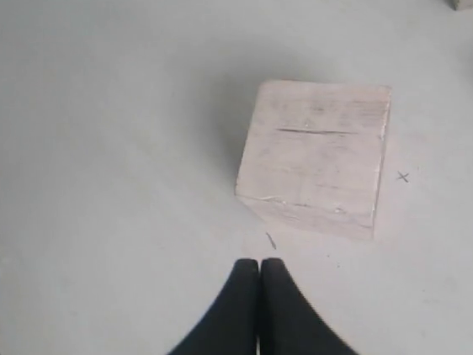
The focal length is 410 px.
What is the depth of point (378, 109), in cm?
23.7
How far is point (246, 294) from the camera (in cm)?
9.4
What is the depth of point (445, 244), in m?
0.28
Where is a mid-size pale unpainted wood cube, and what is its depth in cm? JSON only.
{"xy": [311, 166], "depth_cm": 23.2}
